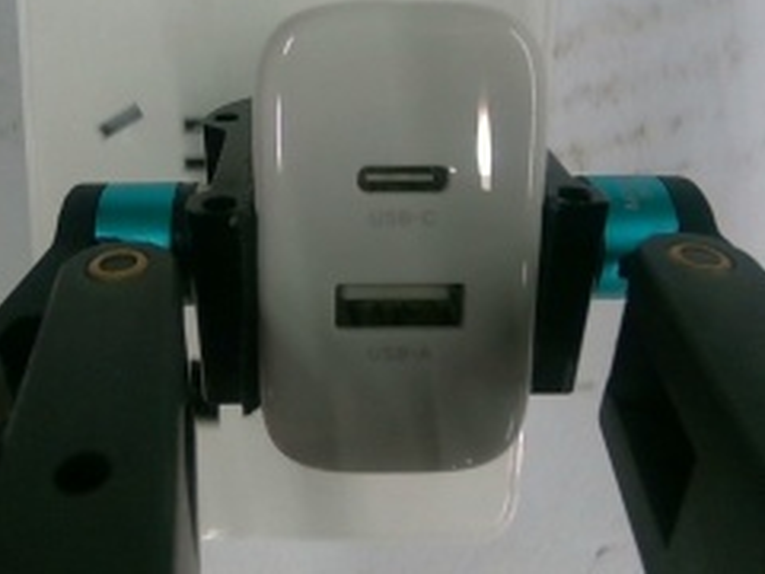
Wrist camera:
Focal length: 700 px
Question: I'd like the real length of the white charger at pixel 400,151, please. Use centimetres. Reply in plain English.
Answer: The estimate for the length of the white charger at pixel 400,151 is 6 cm.

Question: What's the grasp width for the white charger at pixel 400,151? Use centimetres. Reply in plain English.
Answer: The width of the white charger at pixel 400,151 is 3 cm.

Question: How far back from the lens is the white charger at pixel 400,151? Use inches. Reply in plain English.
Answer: The range from the camera to the white charger at pixel 400,151 is 3 in.

